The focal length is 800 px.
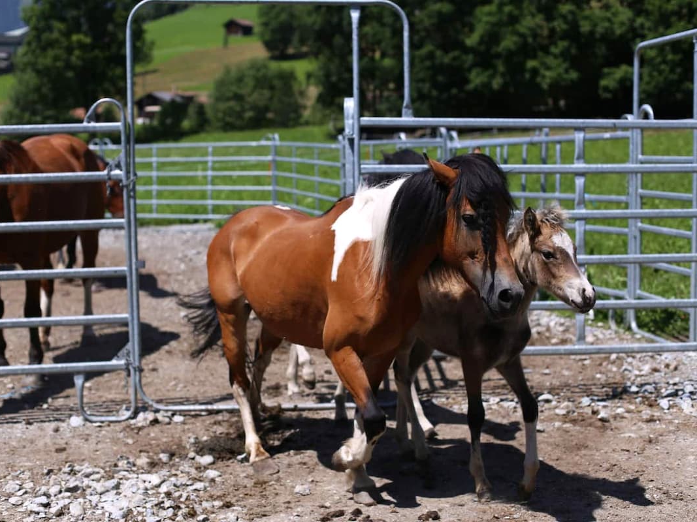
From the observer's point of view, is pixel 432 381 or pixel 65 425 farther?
pixel 432 381

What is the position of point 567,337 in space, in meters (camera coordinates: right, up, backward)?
(2.08, -0.73, -7.59)

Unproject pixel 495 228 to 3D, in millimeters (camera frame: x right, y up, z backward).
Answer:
(689, 155, -3749)

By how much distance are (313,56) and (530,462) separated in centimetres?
4148

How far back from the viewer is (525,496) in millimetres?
4236

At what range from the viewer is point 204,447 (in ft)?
17.2

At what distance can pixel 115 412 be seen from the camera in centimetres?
595

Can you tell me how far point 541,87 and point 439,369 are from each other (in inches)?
1375

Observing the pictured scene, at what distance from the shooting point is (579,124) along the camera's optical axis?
19.0ft

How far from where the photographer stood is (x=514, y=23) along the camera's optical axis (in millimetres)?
40079

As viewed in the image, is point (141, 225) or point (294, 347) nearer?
point (294, 347)

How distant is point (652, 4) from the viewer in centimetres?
3628

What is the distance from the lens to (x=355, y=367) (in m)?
4.20

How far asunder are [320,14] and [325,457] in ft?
128

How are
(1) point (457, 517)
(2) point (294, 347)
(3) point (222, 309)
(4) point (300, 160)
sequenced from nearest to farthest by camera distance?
(1) point (457, 517) → (3) point (222, 309) → (2) point (294, 347) → (4) point (300, 160)

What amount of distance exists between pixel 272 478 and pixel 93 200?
4.91 m

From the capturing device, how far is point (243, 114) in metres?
52.7

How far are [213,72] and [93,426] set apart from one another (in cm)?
7170

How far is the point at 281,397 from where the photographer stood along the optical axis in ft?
20.8

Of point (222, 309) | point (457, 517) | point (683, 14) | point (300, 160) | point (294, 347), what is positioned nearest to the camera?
point (457, 517)

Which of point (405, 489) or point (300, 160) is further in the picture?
point (300, 160)

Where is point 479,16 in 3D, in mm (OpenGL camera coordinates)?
(6581, 12261, -40107)

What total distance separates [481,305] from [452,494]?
1.06 metres
